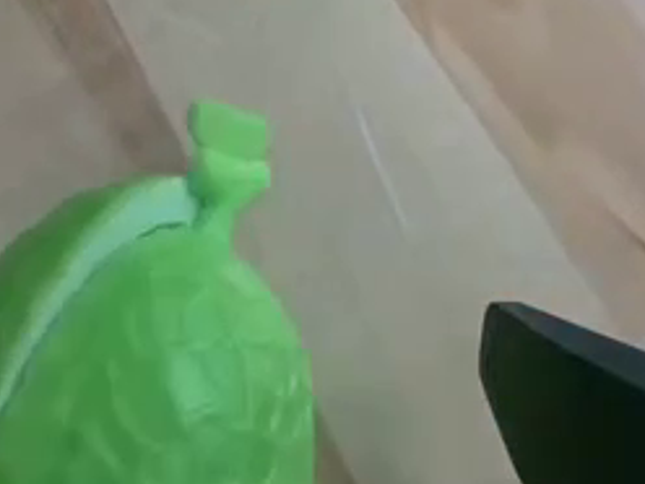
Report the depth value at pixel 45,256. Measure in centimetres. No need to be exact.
~9 cm.
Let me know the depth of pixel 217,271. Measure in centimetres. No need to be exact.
~10 cm.
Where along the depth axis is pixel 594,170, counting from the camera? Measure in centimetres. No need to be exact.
~14 cm.
